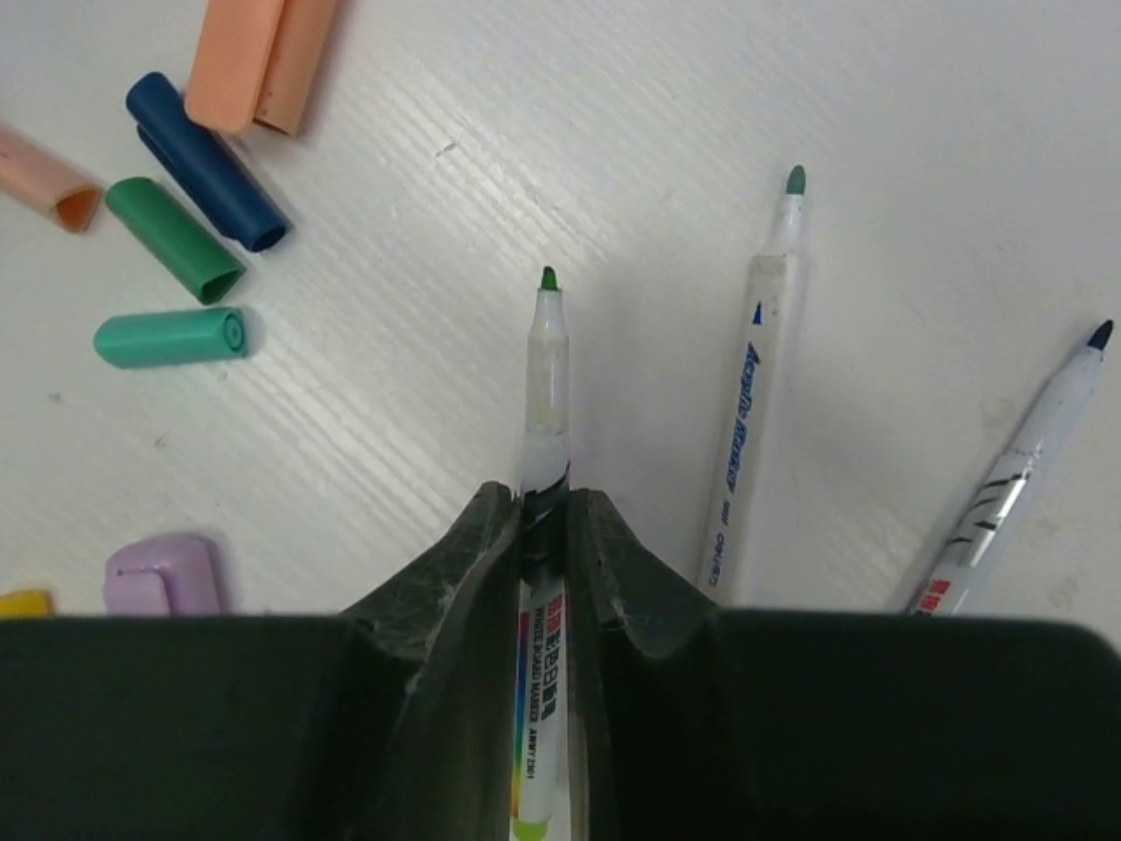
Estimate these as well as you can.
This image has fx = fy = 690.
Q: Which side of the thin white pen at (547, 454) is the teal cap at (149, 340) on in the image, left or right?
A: left
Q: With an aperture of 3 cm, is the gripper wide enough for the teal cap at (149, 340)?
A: yes
